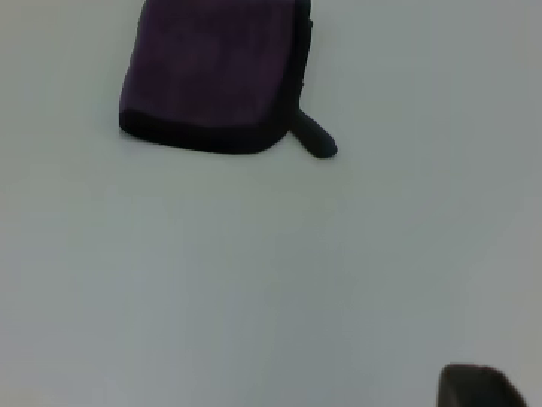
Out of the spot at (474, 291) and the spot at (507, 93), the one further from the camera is the spot at (507, 93).
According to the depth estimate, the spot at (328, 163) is 22.4 in from the camera.
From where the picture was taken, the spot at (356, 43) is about 24.5 in away.
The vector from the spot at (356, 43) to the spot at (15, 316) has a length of 11.6 in.
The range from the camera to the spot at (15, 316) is 19.2 in.
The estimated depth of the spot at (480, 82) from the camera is 24.4 in.
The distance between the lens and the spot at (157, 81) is 22.1 in.
